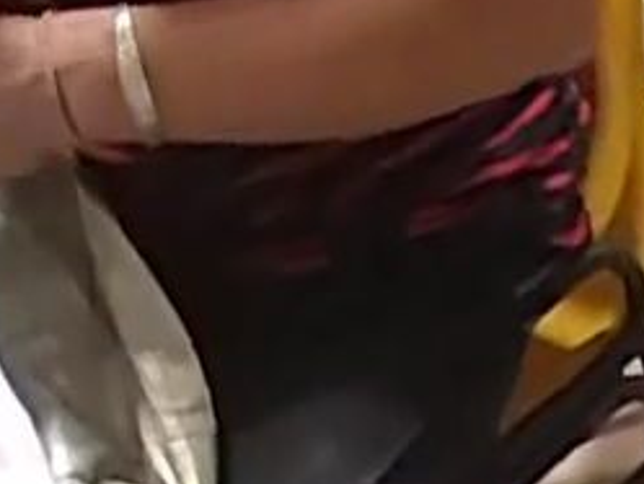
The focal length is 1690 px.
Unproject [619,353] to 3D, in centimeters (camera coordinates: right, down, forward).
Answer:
(19.1, 7.1, 107.8)

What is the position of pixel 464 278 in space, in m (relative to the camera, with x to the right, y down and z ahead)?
(0.073, 0.018, 0.864)

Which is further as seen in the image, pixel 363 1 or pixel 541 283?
pixel 541 283

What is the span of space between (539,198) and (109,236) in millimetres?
225

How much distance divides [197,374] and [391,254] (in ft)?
0.417

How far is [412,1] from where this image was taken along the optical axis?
76.7 cm

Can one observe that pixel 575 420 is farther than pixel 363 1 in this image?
Yes

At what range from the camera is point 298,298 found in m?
0.856

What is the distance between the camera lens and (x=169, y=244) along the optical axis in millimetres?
857

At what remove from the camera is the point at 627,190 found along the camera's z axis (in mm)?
1048

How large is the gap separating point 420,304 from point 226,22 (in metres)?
0.178

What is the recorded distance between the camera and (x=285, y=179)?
0.871m

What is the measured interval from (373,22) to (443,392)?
0.182m

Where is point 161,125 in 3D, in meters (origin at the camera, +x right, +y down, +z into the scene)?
(-0.075, -0.054, 0.801)

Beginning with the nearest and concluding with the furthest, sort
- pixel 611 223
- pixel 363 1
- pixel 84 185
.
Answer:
pixel 363 1 → pixel 84 185 → pixel 611 223

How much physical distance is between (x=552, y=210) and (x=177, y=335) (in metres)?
0.223

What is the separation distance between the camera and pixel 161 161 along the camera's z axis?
2.743 ft

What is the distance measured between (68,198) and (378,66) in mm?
173

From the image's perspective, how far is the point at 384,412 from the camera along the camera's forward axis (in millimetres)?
803

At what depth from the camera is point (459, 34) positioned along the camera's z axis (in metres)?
0.790

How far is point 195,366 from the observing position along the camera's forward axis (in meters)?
0.800

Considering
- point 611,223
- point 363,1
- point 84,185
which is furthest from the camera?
point 611,223

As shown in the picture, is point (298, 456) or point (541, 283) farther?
point (541, 283)
